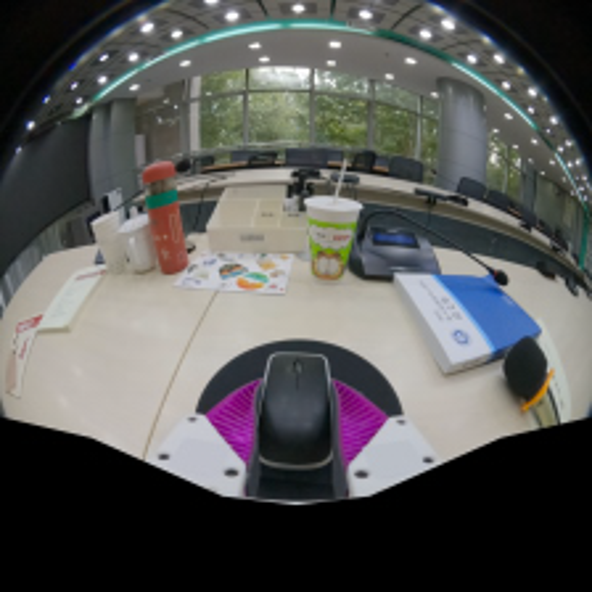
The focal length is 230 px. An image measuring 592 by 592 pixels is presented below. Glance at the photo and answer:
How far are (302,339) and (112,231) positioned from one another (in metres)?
0.472

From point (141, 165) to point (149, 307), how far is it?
573.9cm

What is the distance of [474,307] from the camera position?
303 millimetres

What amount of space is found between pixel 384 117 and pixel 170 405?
18.959 feet

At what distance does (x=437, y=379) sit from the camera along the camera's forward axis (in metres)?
0.234

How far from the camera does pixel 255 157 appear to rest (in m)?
2.352

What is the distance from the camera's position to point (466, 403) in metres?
0.198

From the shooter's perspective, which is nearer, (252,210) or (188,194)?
(252,210)

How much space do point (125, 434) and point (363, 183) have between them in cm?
169.8

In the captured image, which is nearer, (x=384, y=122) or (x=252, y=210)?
(x=252, y=210)

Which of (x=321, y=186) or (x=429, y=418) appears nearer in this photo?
(x=429, y=418)

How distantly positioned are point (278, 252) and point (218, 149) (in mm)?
5129

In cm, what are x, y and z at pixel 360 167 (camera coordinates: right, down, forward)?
(81.4, -161.4, 253.3)

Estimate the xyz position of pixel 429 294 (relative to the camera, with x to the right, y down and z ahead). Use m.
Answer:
(0.219, -0.001, 0.336)

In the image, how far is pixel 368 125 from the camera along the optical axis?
12.686 ft

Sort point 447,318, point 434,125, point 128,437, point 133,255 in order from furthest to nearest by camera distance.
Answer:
point 434,125
point 133,255
point 447,318
point 128,437

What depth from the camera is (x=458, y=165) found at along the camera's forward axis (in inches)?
101.93

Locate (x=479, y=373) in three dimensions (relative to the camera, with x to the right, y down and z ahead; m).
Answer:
(0.255, 0.110, 0.229)

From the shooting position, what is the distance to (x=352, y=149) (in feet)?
13.941

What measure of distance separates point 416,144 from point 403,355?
19.104ft

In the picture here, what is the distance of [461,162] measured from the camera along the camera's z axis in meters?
2.520

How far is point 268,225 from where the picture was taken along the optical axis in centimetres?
47.2

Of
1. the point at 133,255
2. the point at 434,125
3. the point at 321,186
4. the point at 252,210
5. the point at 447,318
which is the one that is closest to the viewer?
the point at 447,318
